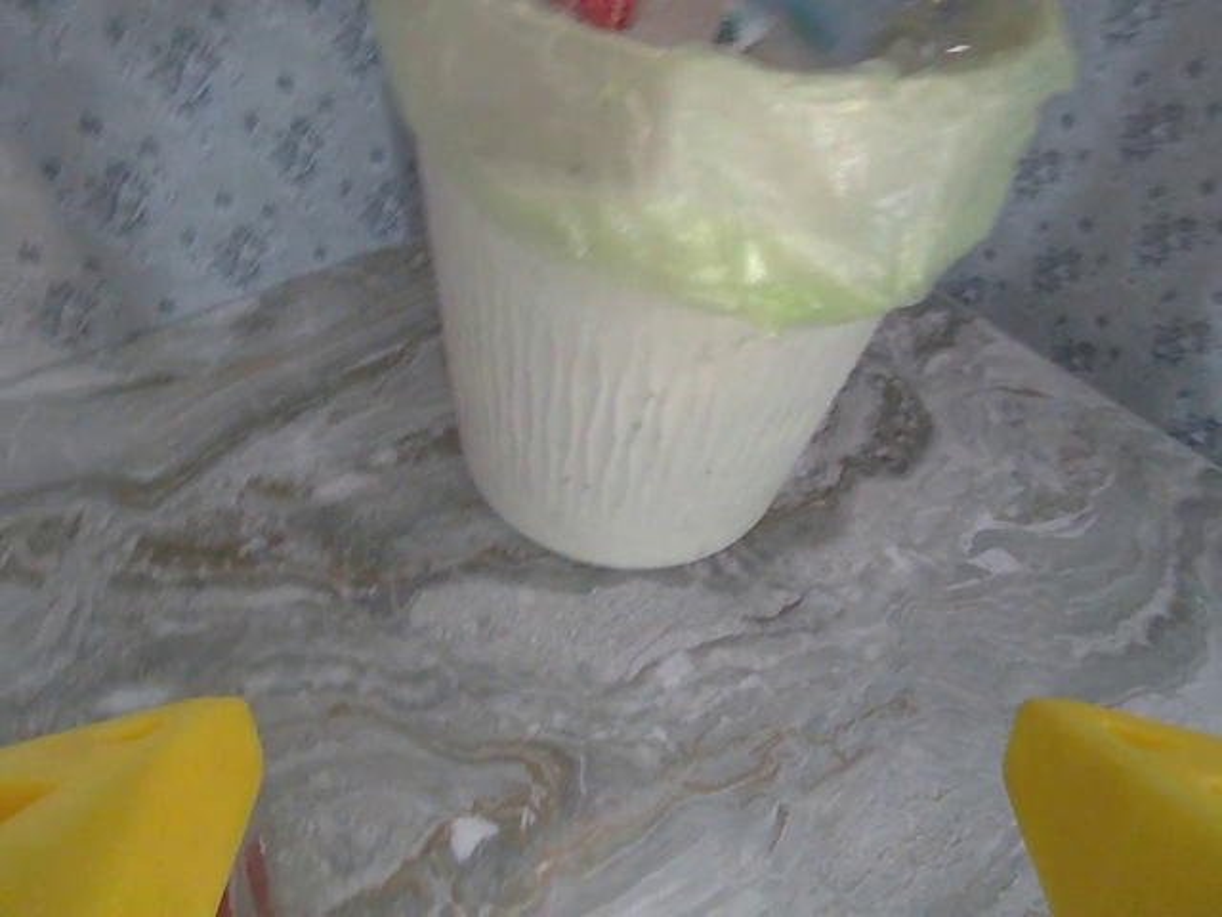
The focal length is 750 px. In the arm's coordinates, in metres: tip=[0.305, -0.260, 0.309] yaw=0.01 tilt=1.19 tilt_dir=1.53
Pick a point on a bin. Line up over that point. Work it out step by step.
Bin: pixel (631, 421)
Where the gripper would land: below the picture
Error right in the picture ≈ 0.017 m
Error up in the picture ≈ 0.194 m
Picture right, in the arm's axes = (cos(yaw), sin(yaw)) = (cos(0.01), sin(0.01)) = (1.000, 0.010)
Picture up, in the arm's axes = (-sin(yaw), cos(yaw)) = (-0.010, 1.000)
Move = error right × picture right + error up × picture up = 0.017 × (1.000, 0.010) + 0.194 × (-0.010, 1.000) = (0.015, 0.194) m
New position = tip + move = (0.305, -0.260) + (0.015, 0.194) = (0.320, -0.066) m
Distance to move = √(0.015² + 0.194²) = 0.195 m
Lined up already (within 0.02 m)? 0.195 ≥ 0.02, so no
